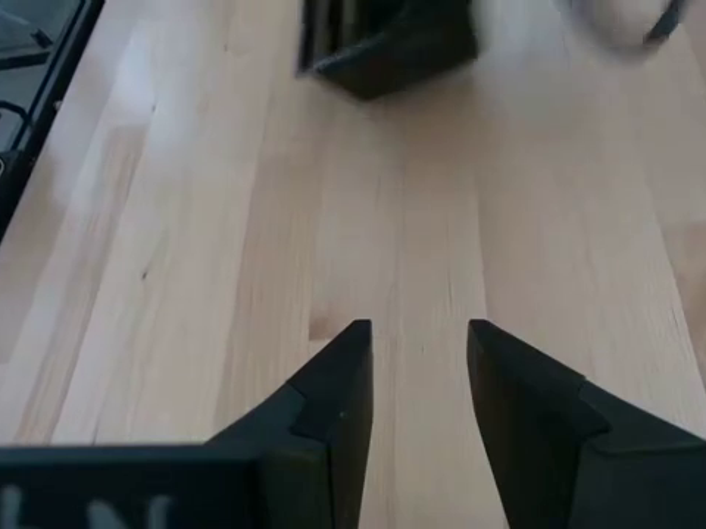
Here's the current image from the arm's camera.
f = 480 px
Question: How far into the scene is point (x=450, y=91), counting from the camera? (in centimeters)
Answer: The camera is 30.7 cm from point (x=450, y=91).

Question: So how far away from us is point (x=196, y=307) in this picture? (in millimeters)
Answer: Close to 279 mm.

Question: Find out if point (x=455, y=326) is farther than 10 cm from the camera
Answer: Yes.

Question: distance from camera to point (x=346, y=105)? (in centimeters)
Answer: I'd estimate 32.3 cm.

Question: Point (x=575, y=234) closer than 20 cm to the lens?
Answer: No.

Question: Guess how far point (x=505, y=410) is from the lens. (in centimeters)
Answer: Point (x=505, y=410) sits about 8.2 cm away.

